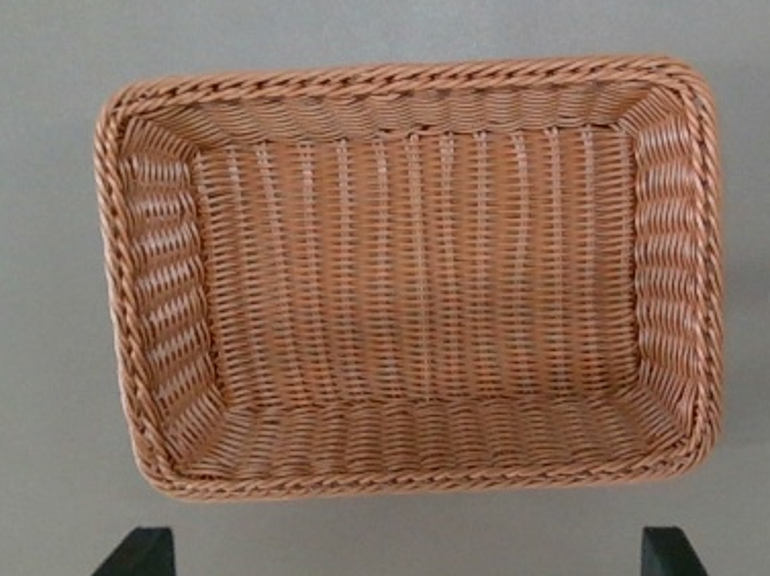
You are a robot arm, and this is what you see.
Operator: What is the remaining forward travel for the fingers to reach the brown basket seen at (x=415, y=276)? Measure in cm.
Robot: 33.9
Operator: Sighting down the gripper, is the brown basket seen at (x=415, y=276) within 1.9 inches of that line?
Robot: Yes
